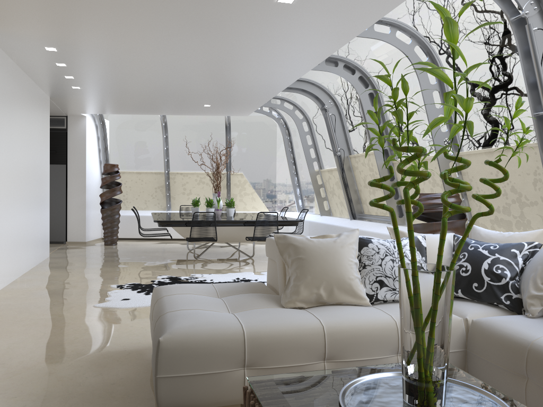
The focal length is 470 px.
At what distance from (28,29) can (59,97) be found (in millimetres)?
3821

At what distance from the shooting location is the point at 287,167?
39.2 feet

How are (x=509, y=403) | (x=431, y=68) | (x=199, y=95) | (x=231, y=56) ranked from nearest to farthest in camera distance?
(x=431, y=68)
(x=509, y=403)
(x=231, y=56)
(x=199, y=95)

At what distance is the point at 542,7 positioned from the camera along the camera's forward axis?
4.11 metres

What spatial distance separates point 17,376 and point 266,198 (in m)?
9.36

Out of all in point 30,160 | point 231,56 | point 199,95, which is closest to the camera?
point 231,56

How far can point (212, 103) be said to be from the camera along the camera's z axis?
8.89 meters

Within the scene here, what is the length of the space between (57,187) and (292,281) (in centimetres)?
909

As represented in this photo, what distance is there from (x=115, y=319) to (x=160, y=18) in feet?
9.62

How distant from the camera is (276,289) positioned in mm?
3623

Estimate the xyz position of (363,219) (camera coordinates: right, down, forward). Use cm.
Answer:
(169, 29, 863)

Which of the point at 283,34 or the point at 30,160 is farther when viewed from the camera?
the point at 30,160

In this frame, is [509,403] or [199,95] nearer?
[509,403]

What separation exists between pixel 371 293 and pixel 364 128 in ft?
17.3

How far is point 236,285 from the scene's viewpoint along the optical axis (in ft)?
11.9

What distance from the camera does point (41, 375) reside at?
10.0 feet

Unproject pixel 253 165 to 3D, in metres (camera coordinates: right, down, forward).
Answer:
(-0.46, -0.96, 11.91)

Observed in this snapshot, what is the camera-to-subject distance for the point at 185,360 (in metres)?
2.42

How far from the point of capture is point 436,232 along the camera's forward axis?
4.80 m

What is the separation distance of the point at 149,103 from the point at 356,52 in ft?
13.8

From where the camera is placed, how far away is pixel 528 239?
3373mm

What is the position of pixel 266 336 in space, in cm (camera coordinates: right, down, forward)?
(-3, 72, 255)

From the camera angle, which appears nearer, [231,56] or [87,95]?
[231,56]
